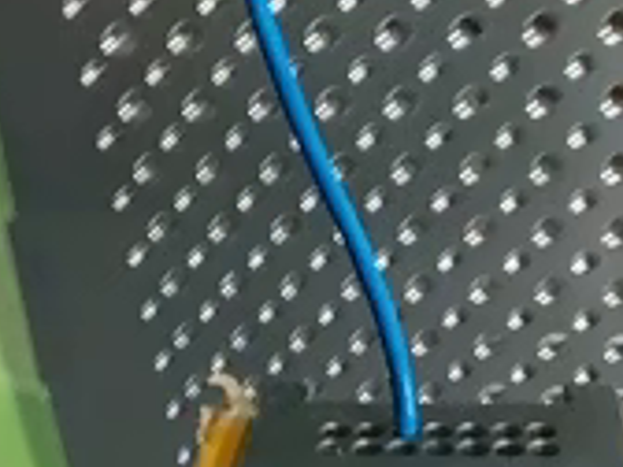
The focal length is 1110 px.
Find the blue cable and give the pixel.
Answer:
(317, 161)

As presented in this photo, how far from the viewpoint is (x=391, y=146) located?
0.321 metres

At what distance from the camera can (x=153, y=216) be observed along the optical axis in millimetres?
352

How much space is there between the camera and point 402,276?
0.339 meters

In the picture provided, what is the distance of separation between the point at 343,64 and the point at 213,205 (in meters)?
0.063

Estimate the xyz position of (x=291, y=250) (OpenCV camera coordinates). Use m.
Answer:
(-0.006, 0.005, 0.345)

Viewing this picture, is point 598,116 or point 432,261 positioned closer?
point 598,116

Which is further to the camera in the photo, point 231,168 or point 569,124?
point 231,168

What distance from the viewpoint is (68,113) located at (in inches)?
13.47

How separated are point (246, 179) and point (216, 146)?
0.043 ft

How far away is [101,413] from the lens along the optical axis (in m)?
0.395

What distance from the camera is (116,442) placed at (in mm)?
400

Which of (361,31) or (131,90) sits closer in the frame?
(361,31)

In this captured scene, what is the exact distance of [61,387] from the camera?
15.51 inches

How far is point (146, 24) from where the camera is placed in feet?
1.058

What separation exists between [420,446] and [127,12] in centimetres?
23.4

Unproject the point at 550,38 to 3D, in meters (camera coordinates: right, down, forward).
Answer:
(0.064, -0.052, 0.297)

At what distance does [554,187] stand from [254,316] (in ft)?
0.350
